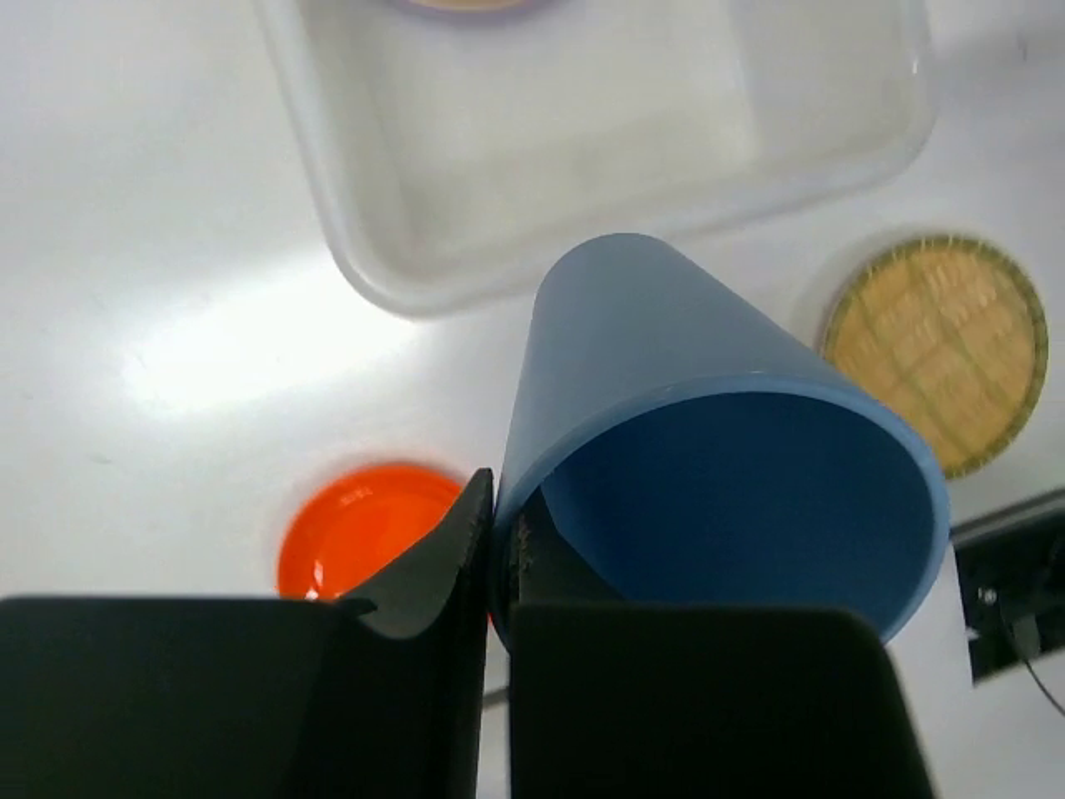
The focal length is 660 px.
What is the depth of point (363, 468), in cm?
43.9
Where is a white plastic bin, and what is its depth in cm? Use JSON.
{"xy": [475, 145], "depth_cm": 41.7}
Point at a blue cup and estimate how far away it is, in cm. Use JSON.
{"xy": [716, 470], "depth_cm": 18.8}
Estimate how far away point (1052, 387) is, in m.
0.501
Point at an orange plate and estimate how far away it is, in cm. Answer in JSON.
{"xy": [363, 520], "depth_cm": 44.0}
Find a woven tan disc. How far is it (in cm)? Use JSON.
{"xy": [937, 328], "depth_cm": 47.4}
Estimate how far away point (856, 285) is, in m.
0.446
